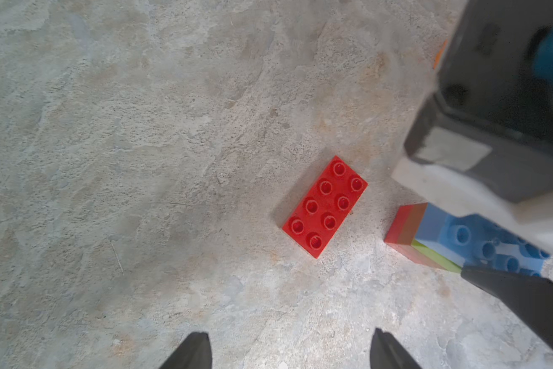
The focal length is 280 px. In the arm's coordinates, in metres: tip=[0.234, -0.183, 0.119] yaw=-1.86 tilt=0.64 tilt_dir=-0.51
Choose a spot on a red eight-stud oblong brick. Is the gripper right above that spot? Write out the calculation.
Red eight-stud oblong brick: at (318, 216)
Spot straight below the gripper: (269, 283)
Offset right in the picture ≈ 0.032 m
Offset up in the picture ≈ 0.043 m
Picture right, in the arm's axes = (cos(yaw), sin(yaw)) = (cos(-1.86), sin(-1.86)) = (-0.285, -0.958)
Picture up, in the arm's axes = (-sin(yaw), cos(yaw)) = (0.958, -0.285)
Move = offset right × picture right + offset up × picture up = 0.032 × (-0.285, -0.958) + 0.043 × (0.958, -0.285) = (0.032, -0.043) m
Target = tip + move = (0.234, -0.183) + (0.032, -0.043) = (0.266, -0.226) m
Length of the move = √(0.032² + (-0.043)²) = 0.054 m
Lined up (within 0.02 m)? 0.054 ≥ 0.02, so no
